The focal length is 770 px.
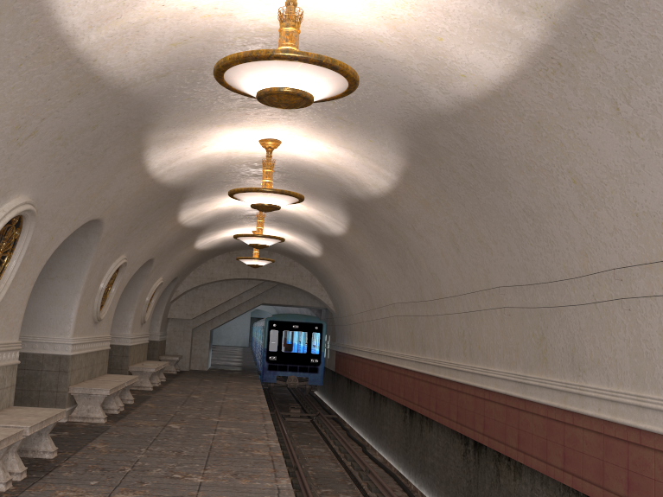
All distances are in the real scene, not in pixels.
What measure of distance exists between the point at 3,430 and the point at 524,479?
537 cm

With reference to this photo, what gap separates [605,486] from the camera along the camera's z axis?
644 cm

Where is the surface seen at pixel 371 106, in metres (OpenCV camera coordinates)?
(0.41, -1.46, 7.85)

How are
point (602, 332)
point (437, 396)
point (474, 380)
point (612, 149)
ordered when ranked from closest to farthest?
point (612, 149) → point (602, 332) → point (474, 380) → point (437, 396)

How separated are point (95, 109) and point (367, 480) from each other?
9.17 meters

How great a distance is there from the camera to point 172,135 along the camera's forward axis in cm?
890

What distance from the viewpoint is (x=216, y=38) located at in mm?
6380

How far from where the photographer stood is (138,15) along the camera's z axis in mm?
5519

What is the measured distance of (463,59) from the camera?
19.4 feet

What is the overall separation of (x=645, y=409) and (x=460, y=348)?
4963 millimetres

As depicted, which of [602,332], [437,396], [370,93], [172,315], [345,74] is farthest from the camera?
[172,315]

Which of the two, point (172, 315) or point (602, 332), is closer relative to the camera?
point (602, 332)

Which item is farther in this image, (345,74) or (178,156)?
(178,156)

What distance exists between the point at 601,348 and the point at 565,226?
1072 millimetres

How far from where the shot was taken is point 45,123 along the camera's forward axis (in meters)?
6.31

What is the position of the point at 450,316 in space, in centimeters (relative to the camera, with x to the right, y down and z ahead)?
(171, 98, 1113)

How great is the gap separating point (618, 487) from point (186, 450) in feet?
17.0

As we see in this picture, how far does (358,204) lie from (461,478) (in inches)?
173

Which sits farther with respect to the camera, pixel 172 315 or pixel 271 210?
pixel 172 315

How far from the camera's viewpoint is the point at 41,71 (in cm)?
549

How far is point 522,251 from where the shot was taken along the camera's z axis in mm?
7798

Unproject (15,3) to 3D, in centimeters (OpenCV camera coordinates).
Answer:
(-190, -148, 452)

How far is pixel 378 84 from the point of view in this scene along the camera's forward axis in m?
7.18
